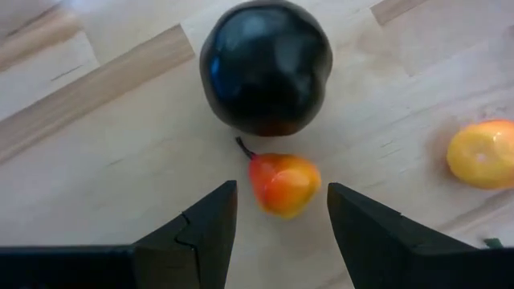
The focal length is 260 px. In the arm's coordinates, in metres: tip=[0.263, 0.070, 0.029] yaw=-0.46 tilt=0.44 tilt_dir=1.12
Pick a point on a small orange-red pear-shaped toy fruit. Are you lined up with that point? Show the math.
Small orange-red pear-shaped toy fruit: pixel (283, 182)
Where the gripper would land: (282, 191)
Gap right in the image ≈ 0.000 m
Gap up in the image ≈ 0.004 m
Image right, in the arm's axes = (cos(yaw), sin(yaw)) = (cos(-0.46), sin(-0.46)) = (0.896, -0.444)
Image up, in the arm's axes = (-sin(yaw), cos(yaw)) = (0.444, 0.896)
Move = gap right × image right + gap up × image up = 0.000 × (0.896, -0.444) + 0.004 × (0.444, 0.896) = (0.002, 0.004) m
Target = tip + move = (0.263, 0.070) + (0.002, 0.004) = (0.265, 0.074) m
Distance to move = √(0.002² + 0.004²) = 0.004 m
Lined up (within 0.02 m)? 0.004 < 0.02, so yes
